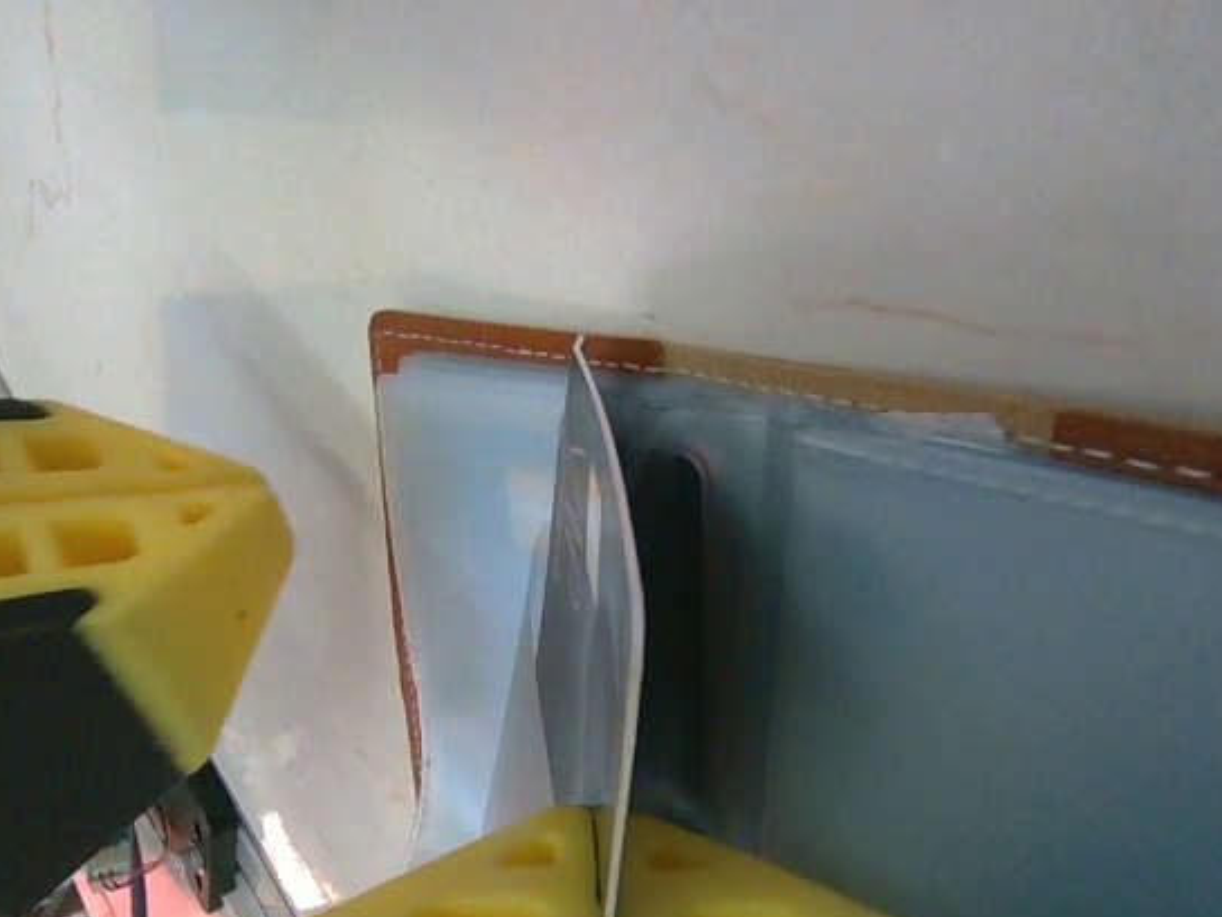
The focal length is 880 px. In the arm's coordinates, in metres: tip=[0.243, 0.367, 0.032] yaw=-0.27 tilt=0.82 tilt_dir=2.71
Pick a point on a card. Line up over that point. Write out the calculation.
Card: at (597, 608)
Spot straight below the gripper: (712, 787)
Error right in the image ≈ -0.006 m
Error up in the image ≈ 0.026 m
Image right, in the arm's axes = (cos(yaw), sin(yaw)) = (cos(-0.27), sin(-0.27)) = (0.964, -0.267)
Image up, in the arm's axes = (-sin(yaw), cos(yaw)) = (0.267, 0.964)
Move = error right × image right + error up × image up = -0.006 × (0.964, -0.267) + 0.026 × (0.267, 0.964) = (0.001, 0.027) m
Goal = tip + move = (0.243, 0.367) + (0.001, 0.027) = (0.244, 0.394) m
Distance to move = √(0.001² + 0.027²) = 0.027 m
Already lined up (within 0.02 m)? 0.027 ≥ 0.02, so no
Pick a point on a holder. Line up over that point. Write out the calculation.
Holder: at (512, 339)
Spot straight below the gripper: (712, 787)
Error right in the image ≈ -0.041 m
Error up in the image ≈ 0.049 m
Image right, in the arm's axes = (cos(yaw), sin(yaw)) = (cos(-0.27), sin(-0.27)) = (0.964, -0.267)
Image up, in the arm's axes = (-sin(yaw), cos(yaw)) = (0.267, 0.964)
Move = error right × image right + error up × image up = -0.041 × (0.964, -0.267) + 0.049 × (0.267, 0.964) = (-0.026, 0.058) m
Goal = tip + move = (0.243, 0.367) + (-0.026, 0.058) = (0.217, 0.425) m
Distance to move = √((-0.026)² + 0.058²) = 0.064 m
Already lined up (within 0.02 m)? 0.064 ≥ 0.02, so no
